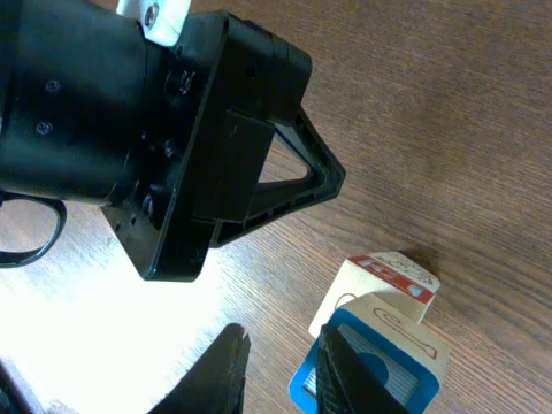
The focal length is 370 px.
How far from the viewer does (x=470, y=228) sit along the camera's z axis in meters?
0.19

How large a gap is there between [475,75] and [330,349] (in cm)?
17.7

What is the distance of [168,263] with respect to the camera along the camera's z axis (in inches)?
3.48

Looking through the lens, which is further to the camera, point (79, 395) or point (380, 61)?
point (79, 395)

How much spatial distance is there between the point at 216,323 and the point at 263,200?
15.0cm

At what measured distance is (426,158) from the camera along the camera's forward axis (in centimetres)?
20.2

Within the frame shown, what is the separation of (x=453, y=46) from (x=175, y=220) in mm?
187

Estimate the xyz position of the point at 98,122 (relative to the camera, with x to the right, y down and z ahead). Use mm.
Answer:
(-43, -20, 90)

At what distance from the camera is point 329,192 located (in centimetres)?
17.3

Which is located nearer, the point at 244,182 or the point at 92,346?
the point at 244,182

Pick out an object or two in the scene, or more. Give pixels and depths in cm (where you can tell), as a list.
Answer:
- red-marked block (388, 276)
- blue-faced block (385, 367): 9.9 cm

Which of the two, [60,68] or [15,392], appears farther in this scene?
[15,392]

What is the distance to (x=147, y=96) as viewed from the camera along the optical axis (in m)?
0.10

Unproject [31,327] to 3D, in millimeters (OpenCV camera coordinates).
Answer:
(-247, 122, 377)

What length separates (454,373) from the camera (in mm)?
187

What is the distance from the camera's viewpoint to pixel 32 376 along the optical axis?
37.0cm

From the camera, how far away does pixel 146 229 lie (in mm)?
92

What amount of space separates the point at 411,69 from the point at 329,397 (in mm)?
188
